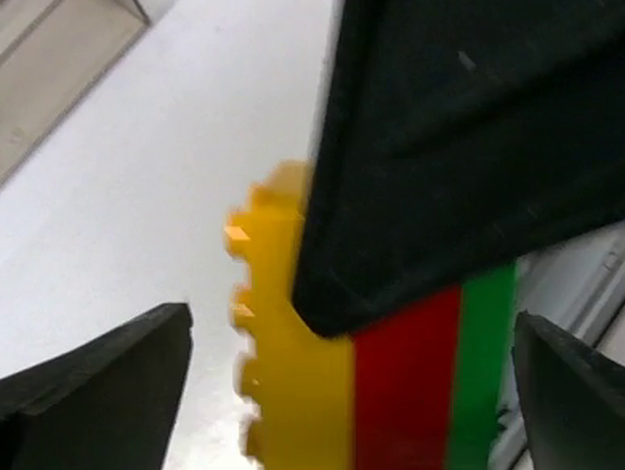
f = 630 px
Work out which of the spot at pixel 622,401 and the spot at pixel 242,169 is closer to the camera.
spot at pixel 622,401
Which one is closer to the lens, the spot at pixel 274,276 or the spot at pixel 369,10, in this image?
spot at pixel 369,10
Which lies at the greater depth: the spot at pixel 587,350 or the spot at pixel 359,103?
spot at pixel 587,350
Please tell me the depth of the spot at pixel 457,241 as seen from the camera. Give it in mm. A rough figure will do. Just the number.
95
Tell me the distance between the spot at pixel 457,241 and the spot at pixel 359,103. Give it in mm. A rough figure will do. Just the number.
25
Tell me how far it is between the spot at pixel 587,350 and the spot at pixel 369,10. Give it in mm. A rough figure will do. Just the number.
72
